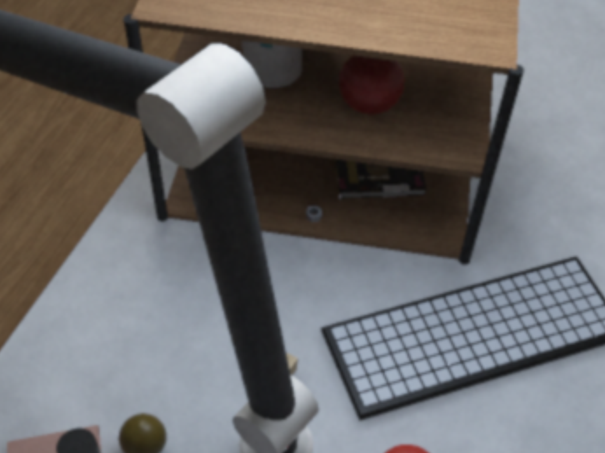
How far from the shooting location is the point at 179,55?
116.0 centimetres

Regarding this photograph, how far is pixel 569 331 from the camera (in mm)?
1074

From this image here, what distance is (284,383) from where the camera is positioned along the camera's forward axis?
0.841m

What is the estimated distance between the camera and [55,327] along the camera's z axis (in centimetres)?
108.1

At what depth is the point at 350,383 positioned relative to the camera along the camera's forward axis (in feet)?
3.357

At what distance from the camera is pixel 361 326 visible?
1.076m

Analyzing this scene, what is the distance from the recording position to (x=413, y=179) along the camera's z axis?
122.7 centimetres
